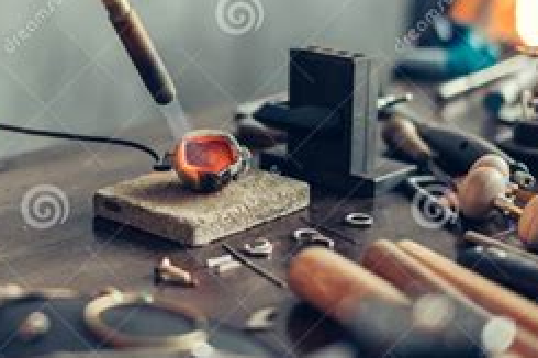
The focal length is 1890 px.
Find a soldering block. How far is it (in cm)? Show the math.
Position in the image: (200, 209)
Opposite edges: (95, 209), (308, 200)
Span in pixels = √((308 − 95)² + (209 − 200)²) = 213 px
True span ≈ 12.2 cm
Depth = focal length × true span / span in pixels = 1890 × 12.2 / 213 = 108.3 cm
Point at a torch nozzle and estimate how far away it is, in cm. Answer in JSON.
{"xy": [117, 5], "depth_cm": 107.2}
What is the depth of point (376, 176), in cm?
114.4
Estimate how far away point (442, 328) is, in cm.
88.4
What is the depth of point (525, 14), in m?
1.270
